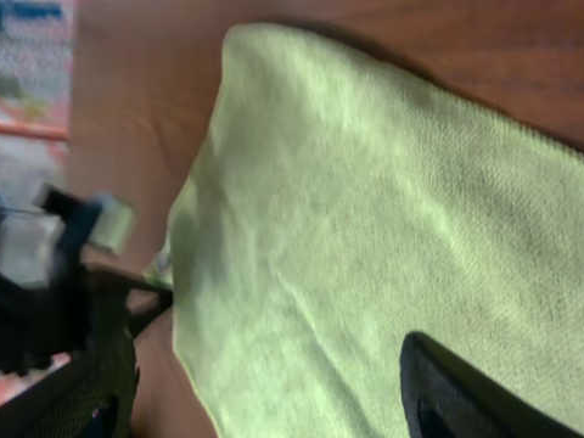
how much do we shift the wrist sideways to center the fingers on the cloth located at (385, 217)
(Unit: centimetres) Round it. 6 centimetres to the right
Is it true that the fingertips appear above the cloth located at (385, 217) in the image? no
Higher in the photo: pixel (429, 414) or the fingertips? the fingertips
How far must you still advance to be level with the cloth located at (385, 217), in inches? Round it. 4 inches
